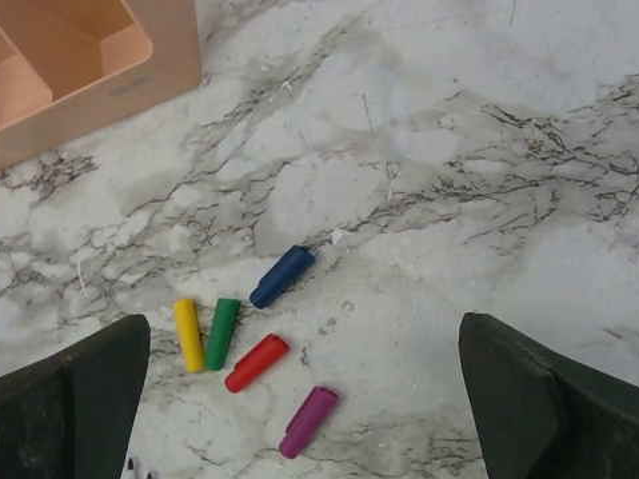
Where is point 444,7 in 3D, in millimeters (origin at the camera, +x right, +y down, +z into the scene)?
(61, -113, 257)

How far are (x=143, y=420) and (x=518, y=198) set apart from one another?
0.251 meters

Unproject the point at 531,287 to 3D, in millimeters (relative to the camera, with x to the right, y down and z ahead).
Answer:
(92, 21, 226)

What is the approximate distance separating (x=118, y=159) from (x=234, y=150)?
9.4 cm

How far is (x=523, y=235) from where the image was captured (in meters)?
0.230

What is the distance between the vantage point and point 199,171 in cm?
31.7

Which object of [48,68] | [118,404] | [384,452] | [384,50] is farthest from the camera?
[48,68]

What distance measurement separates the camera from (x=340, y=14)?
0.930ft

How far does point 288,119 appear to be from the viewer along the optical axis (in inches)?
11.49

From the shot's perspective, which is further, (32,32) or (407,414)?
(32,32)

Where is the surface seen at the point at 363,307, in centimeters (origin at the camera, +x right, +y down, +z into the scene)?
(2.2, 3.4, 26.1)

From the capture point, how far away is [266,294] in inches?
10.88

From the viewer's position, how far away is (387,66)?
268mm

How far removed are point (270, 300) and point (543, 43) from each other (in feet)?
0.590

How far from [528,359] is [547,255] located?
0.135m

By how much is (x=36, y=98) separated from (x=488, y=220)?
0.305 metres

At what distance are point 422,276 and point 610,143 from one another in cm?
9.8

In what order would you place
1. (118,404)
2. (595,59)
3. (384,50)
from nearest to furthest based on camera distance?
(118,404)
(595,59)
(384,50)

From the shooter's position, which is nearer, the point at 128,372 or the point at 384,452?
the point at 128,372

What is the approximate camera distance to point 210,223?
309 mm

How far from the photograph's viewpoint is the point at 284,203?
0.287 m

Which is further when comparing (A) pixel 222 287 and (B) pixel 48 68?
(B) pixel 48 68

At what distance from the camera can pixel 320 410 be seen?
0.256m
